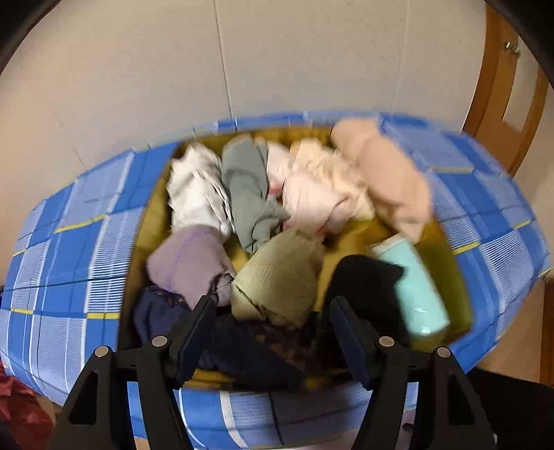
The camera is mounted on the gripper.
Do you see a white cloth roll anywhere? (yes/no)
Yes.

What's the distance to the grey-green cloth roll from the camera position?
0.199 m.

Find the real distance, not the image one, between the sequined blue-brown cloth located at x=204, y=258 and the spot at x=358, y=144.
I can't spot any sequined blue-brown cloth.

What is the distance between the camera and the lilac roll?
0.150 m.

